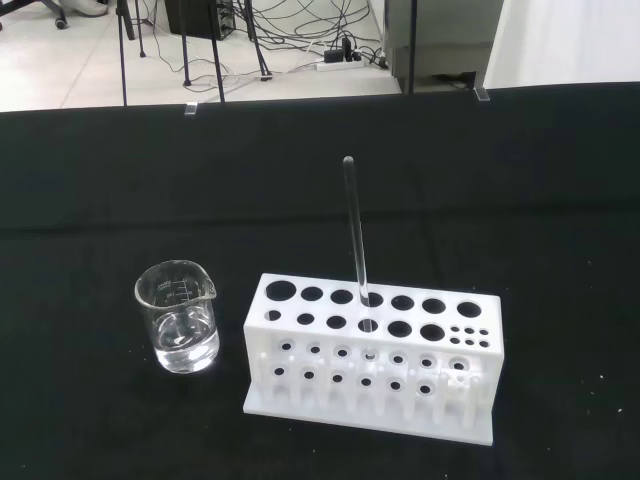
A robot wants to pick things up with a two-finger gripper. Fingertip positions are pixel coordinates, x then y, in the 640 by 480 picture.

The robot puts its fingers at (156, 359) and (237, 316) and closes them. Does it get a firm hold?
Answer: No

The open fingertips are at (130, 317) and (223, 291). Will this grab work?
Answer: Yes

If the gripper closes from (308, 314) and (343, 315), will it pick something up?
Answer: No

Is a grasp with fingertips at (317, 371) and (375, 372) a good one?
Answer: No

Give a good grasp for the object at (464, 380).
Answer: [[326, 198], [371, 199]]

